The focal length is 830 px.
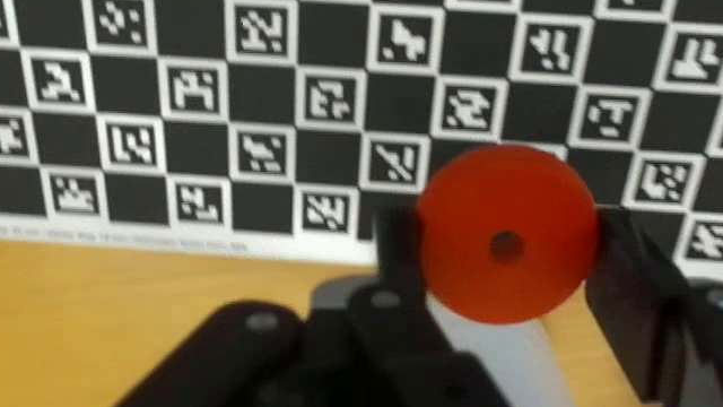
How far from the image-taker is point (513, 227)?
161mm

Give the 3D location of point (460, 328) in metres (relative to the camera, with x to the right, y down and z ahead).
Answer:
(0.030, 0.038, 0.257)

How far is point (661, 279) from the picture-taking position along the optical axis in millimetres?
136

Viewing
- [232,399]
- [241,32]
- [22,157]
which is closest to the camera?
[232,399]

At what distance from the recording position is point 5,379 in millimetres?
314

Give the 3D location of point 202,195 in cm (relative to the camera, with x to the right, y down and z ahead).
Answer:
(-5.0, -0.3, 25.9)

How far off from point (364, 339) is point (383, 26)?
0.127m

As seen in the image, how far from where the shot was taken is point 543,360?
25.6 cm

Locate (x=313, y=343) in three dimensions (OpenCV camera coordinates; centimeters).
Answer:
(-0.7, 2.0, 12.4)

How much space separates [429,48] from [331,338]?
0.122 meters

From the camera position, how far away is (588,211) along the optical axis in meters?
0.161

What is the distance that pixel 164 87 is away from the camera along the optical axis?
0.239 metres

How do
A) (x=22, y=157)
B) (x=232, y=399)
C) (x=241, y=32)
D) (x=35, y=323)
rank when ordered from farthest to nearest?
(x=35, y=323) > (x=22, y=157) > (x=241, y=32) > (x=232, y=399)

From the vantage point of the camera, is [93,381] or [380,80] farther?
[93,381]

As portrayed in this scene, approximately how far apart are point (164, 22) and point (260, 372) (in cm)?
14.5

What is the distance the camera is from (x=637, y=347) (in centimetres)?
14.4

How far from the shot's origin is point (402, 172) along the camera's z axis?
250 mm

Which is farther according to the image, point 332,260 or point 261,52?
point 332,260

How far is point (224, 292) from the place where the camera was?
287mm

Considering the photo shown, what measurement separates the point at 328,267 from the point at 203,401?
0.175 meters

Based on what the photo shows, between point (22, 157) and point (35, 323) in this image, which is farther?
point (35, 323)

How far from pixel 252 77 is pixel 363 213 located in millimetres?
56

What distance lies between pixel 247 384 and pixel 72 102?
0.534ft
